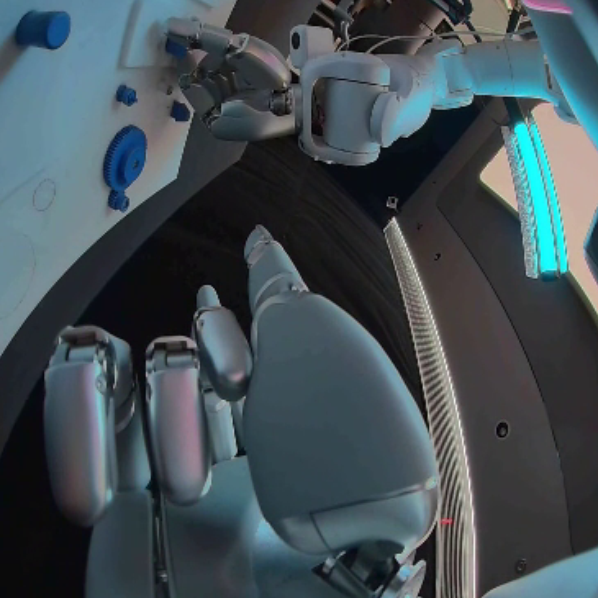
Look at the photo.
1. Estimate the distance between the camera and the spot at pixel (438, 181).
Roughly 2.43m from the viewpoint.
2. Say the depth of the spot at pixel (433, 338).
Maybe 1.59m.
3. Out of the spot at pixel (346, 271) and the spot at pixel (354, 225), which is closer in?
It looks like the spot at pixel (346, 271) is nearer.
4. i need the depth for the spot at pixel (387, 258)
I'd estimate 2.47m.
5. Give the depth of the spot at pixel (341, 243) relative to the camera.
That's 1.73m.
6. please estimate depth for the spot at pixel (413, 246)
2.34m or so.
